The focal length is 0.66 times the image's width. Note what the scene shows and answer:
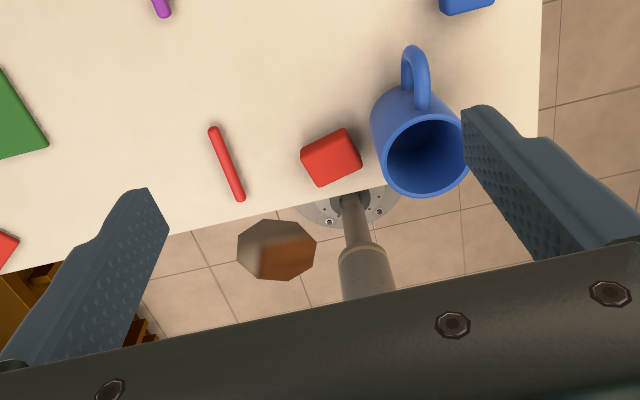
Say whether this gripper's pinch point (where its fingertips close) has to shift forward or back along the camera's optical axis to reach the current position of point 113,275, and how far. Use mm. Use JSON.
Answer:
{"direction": "back", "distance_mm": 33}

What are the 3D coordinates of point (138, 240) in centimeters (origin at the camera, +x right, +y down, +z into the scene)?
(-5.8, 1.3, 13.7)

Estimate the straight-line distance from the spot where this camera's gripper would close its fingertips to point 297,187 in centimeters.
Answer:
24.1

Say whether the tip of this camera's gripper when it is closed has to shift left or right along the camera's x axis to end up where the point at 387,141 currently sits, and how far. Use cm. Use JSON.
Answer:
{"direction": "right", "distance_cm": 5.1}

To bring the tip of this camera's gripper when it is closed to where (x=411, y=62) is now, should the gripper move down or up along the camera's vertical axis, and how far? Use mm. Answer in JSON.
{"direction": "up", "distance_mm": 81}

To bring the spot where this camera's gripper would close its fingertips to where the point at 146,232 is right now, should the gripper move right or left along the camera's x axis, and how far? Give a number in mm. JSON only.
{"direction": "left", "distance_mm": 53}

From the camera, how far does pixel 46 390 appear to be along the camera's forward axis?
0.066 metres

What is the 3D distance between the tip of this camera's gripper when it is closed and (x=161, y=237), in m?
0.056

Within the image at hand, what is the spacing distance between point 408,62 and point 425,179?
0.288 feet

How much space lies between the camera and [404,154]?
36.5 cm

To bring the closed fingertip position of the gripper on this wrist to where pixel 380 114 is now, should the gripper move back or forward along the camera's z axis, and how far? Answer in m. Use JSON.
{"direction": "forward", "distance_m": 0.172}

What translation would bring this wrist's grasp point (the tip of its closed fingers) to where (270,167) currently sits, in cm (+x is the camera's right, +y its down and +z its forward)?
(-3.9, -1.9, 22.8)

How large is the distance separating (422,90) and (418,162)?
83 millimetres

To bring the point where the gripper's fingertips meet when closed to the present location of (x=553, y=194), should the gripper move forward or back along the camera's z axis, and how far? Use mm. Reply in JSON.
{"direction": "back", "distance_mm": 57}

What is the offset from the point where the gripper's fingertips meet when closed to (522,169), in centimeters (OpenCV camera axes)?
(5.5, 0.2, -4.6)

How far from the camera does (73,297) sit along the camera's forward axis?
0.352 feet

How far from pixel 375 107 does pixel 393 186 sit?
0.242ft

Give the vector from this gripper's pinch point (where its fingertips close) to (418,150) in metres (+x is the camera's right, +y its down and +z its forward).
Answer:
(0.089, -0.033, 0.213)

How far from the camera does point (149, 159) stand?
37.1 centimetres

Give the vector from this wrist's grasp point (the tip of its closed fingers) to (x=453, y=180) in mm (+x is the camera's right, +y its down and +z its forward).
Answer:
(102, -5, 159)
